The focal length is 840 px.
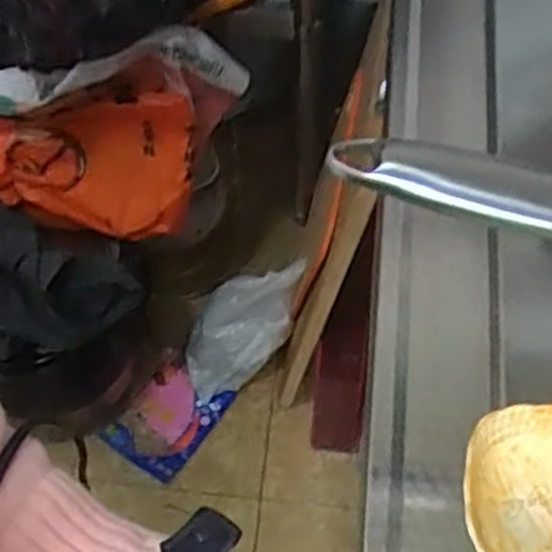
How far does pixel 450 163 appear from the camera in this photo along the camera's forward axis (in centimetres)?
35.9

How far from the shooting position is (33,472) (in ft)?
1.097

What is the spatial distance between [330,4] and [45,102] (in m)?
0.400

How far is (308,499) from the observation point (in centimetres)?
124.8

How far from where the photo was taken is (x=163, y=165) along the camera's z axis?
3.794ft

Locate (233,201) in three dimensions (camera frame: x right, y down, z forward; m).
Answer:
(-0.066, -0.114, 1.303)

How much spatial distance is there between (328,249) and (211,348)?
0.354m

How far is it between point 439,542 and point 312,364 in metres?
0.605

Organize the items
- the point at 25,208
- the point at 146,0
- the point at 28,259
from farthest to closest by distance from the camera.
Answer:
the point at 25,208, the point at 28,259, the point at 146,0

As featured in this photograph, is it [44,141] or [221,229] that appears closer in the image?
[44,141]

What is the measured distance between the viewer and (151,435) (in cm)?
133.7

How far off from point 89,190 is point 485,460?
0.868 meters

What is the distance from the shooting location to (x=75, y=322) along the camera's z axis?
1089 mm

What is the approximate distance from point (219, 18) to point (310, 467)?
0.658 meters

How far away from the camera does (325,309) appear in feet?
3.548

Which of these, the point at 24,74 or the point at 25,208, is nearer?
the point at 24,74

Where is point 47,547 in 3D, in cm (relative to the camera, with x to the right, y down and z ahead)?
(-8.9, 10.6, 31.9)

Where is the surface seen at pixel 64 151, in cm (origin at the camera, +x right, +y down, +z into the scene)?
(-29.2, -17.0, 116.0)

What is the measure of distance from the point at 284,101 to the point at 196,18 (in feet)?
1.156

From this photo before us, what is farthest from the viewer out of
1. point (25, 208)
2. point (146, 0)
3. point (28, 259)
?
point (25, 208)

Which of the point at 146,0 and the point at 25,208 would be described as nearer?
the point at 146,0

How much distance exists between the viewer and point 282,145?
1347 mm

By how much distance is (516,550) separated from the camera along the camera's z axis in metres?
0.432
